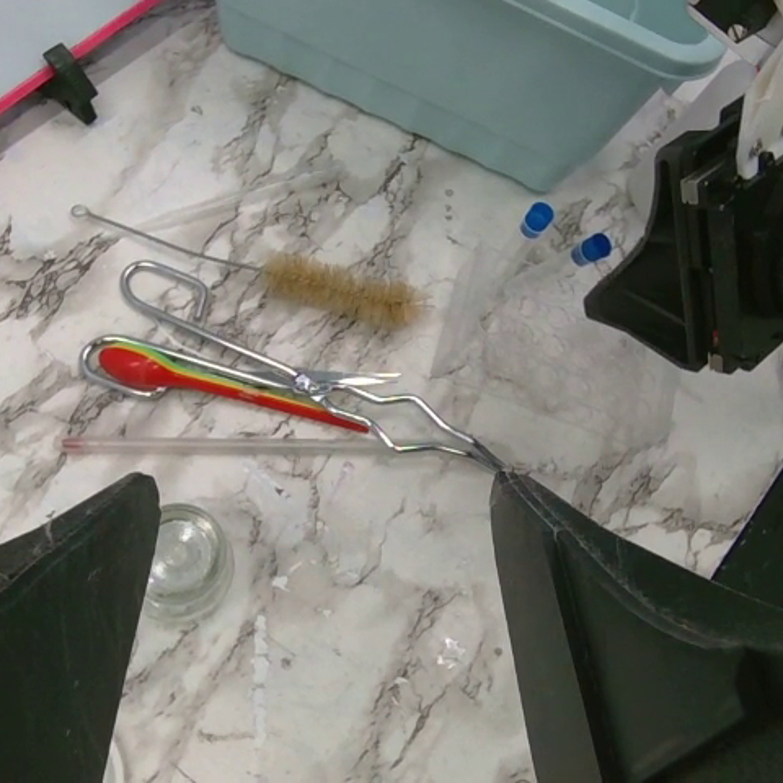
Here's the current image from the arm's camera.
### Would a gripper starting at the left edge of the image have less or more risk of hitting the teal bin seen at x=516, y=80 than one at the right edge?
less

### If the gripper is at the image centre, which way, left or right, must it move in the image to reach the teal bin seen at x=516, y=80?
right

